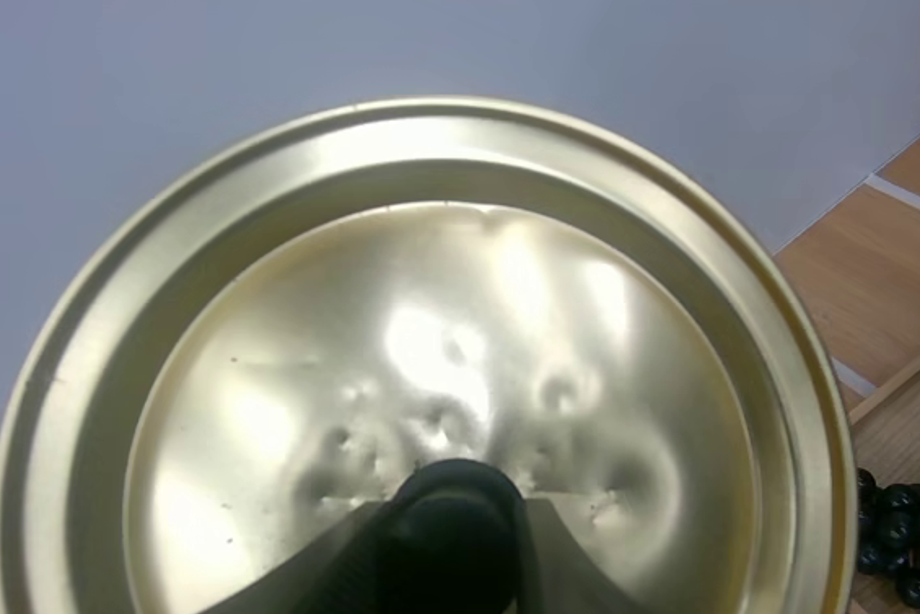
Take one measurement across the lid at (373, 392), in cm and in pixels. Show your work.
Real size ≈ 19.2 cm
Endpoints: (19, 382), (841, 407)
Size in pixels = √((841 − 19)² + (407 − 382)²) = 822 px
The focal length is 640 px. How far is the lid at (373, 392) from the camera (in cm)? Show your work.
Distance from the camera = focal length × real size ÷ size in pixels = 640 × 19.2 ÷ 822 = 14.9 cm
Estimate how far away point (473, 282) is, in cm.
16.2
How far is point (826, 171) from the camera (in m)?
0.508
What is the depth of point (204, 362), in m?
0.156
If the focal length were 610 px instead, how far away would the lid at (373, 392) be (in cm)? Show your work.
Distance from the camera = focal length × real size ÷ size in pixels = 610 × 19.2 ÷ 822 = 14.2 cm
